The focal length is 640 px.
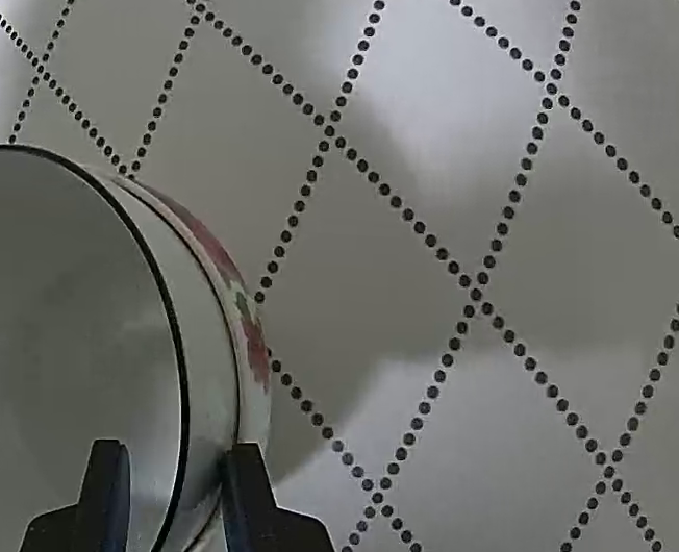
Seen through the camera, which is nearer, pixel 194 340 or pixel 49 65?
pixel 194 340

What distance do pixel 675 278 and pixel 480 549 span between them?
0.303ft

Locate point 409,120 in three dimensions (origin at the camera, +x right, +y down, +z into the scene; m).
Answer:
(0.022, -0.044, 0.183)

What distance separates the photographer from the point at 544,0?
176mm

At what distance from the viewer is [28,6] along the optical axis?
0.711 feet

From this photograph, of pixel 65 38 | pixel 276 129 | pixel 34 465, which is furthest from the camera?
pixel 65 38

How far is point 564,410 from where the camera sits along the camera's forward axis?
0.554ft

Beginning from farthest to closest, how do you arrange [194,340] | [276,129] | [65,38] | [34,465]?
1. [65,38]
2. [276,129]
3. [34,465]
4. [194,340]

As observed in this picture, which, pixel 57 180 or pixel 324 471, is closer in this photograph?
pixel 57 180

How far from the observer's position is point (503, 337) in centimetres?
17.4

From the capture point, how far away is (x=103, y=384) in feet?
0.53

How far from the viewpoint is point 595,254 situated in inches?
6.68

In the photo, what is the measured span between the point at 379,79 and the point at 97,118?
0.318ft

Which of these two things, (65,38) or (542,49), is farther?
(65,38)

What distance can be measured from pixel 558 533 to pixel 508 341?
5.7cm

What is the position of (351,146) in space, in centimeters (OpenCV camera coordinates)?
(0.4, -3.7, 18.6)

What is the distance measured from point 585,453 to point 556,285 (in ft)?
0.15

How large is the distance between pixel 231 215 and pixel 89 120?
0.214ft

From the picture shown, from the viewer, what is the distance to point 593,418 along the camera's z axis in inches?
6.57

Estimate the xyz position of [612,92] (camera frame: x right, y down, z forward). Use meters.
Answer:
(0.082, -0.052, 0.171)

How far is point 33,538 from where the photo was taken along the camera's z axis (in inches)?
3.38

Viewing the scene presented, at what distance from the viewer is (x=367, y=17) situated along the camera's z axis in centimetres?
18.7
